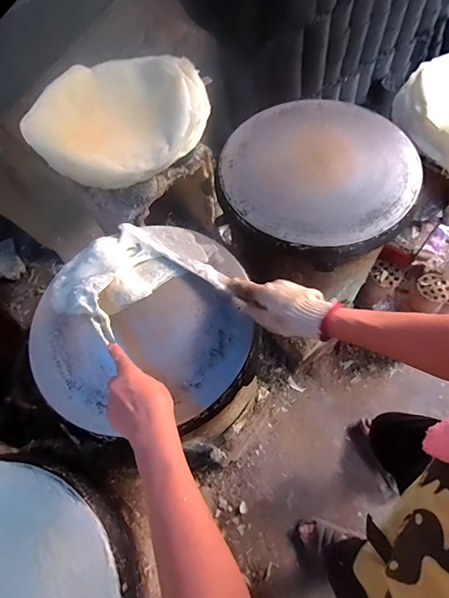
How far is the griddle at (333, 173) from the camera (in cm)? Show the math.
Endpoints: (218, 172), (423, 172)
True size ≈ 39.5 cm
Size in pixels = 423 − 218 = 205 px
Focal length ≈ 350 px
Depth = focal length × true size / size in pixels = 350 × 39.5 / 205 = 67.4 cm
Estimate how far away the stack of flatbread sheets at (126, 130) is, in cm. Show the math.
Endpoints: (19, 123), (207, 121)
True size ≈ 41.4 cm
Size in pixels = √((207 − 19)² + (123 − 121)²) = 188 px
Depth = focal length × true size / size in pixels = 350 × 41.4 / 188 = 77.1 cm
